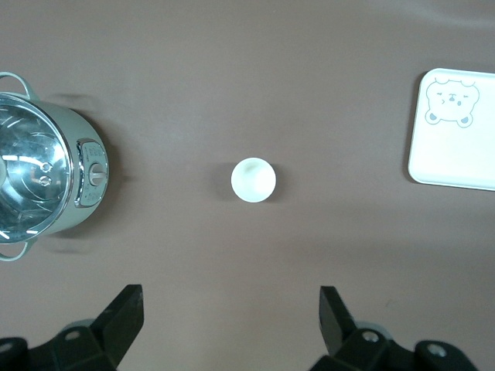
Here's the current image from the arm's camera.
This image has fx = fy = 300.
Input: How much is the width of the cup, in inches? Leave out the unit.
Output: 3.1
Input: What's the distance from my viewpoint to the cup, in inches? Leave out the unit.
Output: 21.1
